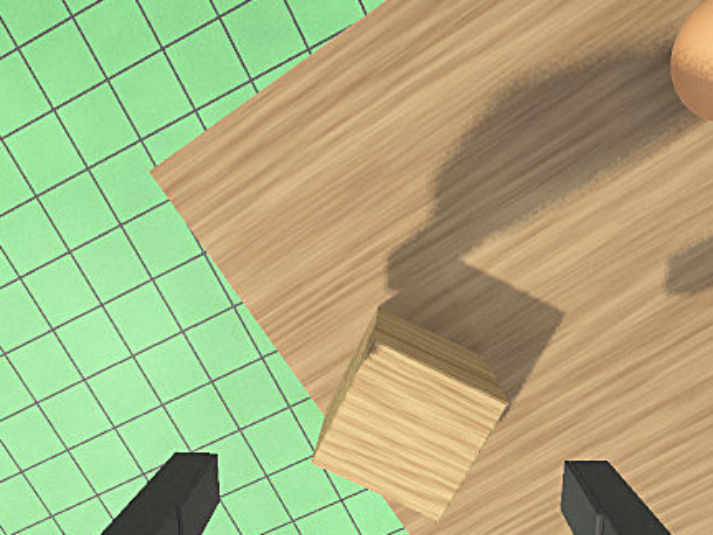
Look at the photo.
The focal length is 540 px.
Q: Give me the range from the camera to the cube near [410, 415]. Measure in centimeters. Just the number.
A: 16
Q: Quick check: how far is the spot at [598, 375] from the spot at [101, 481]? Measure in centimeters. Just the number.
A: 20
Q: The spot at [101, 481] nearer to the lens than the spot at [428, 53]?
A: no
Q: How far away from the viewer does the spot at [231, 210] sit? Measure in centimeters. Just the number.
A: 19
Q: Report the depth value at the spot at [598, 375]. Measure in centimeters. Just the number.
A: 19
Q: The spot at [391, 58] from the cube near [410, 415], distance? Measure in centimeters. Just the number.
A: 11
